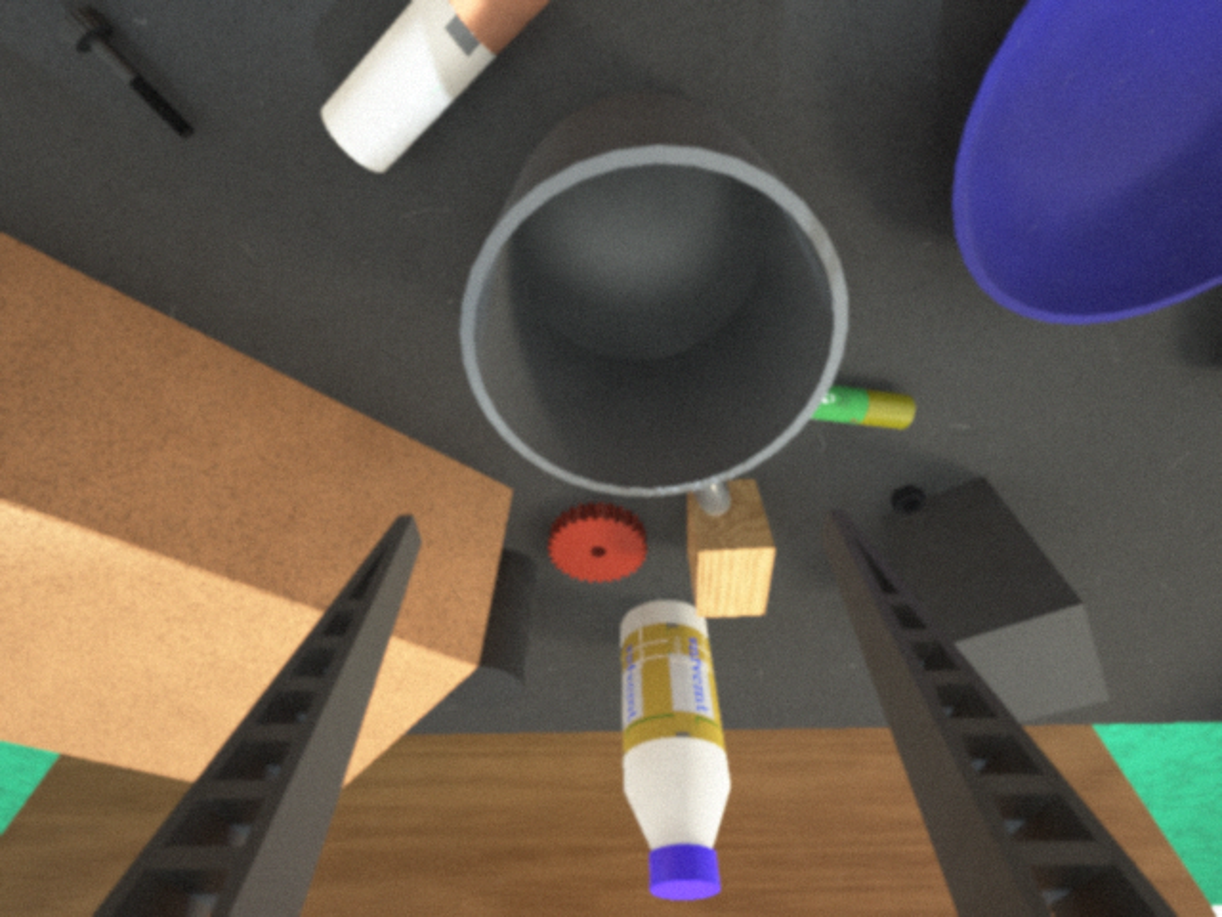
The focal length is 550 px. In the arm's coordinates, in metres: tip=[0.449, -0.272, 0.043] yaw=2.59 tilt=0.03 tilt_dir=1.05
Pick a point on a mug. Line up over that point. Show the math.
Mug: at (652, 304)
Where the gripper would land: (616, 324)
Gap right in the picture ≈ 0.013 m
Gap up in the picture ≈ 0.008 m
Picture right, in the arm's axes = (cos(yaw), sin(yaw)) = (cos(2.59), sin(2.59)) = (-0.852, 0.524)
Picture up, in the arm's axes = (-sin(yaw), cos(yaw)) = (-0.524, -0.852)
Move = gap right × picture right + gap up × picture up = 0.013 × (-0.852, 0.524) + 0.008 × (-0.524, -0.852) = (-0.015, 0.000) m
New position = tip + move = (0.449, -0.272) + (-0.015, 0.000) = (0.434, -0.272) m
Length of the move = √((-0.015)² + 0.000²) = 0.015 m
Lined up before the move (within 0.02 m)? 0.015 < 0.02, so yes
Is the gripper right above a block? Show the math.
Block: at (730, 554)
Where the gripper would land: (616, 324)
Gap right in the picture ≈ 0.046 m
Gap up in the picture ≈ -0.087 m
Picture right, in the arm's axes = (cos(yaw), sin(yaw)) = (cos(2.59), sin(2.59)) = (-0.852, 0.524)
Picture up, in the arm's axes = (-sin(yaw), cos(yaw)) = (-0.524, -0.852)
Move = gap right × picture right + gap up × picture up = 0.046 × (-0.852, 0.524) + (-0.087) × (-0.524, -0.852) = (0.006, 0.098) m
New position = tip + move = (0.449, -0.272) + (0.006, 0.098) = (0.455, -0.174) m
Length of the move = √(0.006² + 0.098²) = 0.098 m
Lined up (within 0.02 m)? 0.098 ≥ 0.02, so no
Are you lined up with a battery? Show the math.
Battery: at (419, 73)
Where the gripper would land: (616, 324)
Gap right in the picture ≈ -0.051 m
Gap up in the picture ≈ 0.080 m
Picture right, in the arm's axes = (cos(yaw), sin(yaw)) = (cos(2.59), sin(2.59)) = (-0.852, 0.524)
Picture up, in the arm's axes = (-sin(yaw), cos(yaw)) = (-0.524, -0.852)
Move = gap right × picture right + gap up × picture up = -0.051 × (-0.852, 0.524) + 0.080 × (-0.524, -0.852) = (0.002, -0.095) m
New position = tip + move = (0.449, -0.272) + (0.002, -0.095) = (0.451, -0.367) m
Length of the move = √(0.002² + (-0.095)²) = 0.095 m
Lined up (within 0.02 m)? 0.095 ≥ 0.02, so no
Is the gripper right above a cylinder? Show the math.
Cylinder: at (503, 637)
Where the gripper would land: (616, 324)
Gap right in the picture ≈ -0.055 m
Gap up in the picture ≈ -0.132 m
Picture right, in the arm's axes = (cos(yaw), sin(yaw)) = (cos(2.59), sin(2.59)) = (-0.852, 0.524)
Picture up, in the arm's axes = (-sin(yaw), cos(yaw)) = (-0.524, -0.852)
Move = gap right × picture right + gap up × picture up = -0.055 × (-0.852, 0.524) + (-0.132) × (-0.524, -0.852) = (0.116, 0.084) m
New position = tip + move = (0.449, -0.272) + (0.116, 0.084) = (0.565, -0.188) m
Length of the move = √(0.116² + 0.084²) = 0.143 m
Lined up (within 0.02 m)? 0.143 ≥ 0.02, so no
